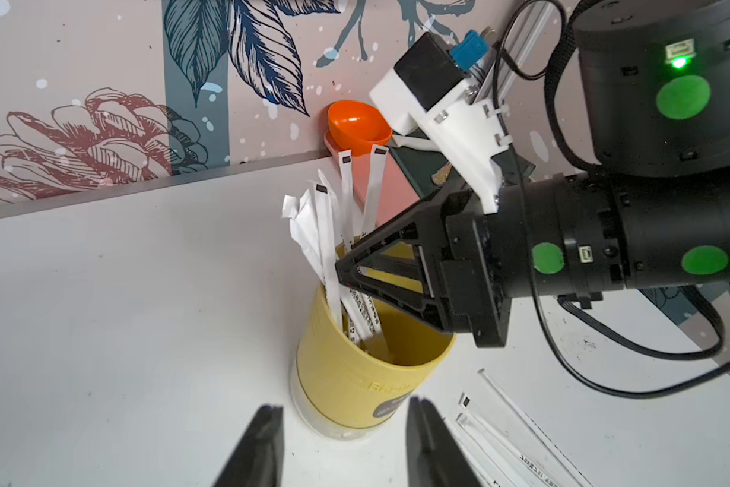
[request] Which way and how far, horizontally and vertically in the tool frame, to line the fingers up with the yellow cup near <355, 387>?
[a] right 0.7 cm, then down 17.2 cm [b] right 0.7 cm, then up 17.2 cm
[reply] a
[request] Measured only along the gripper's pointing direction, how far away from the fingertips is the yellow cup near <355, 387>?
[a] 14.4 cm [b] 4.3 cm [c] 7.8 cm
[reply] a
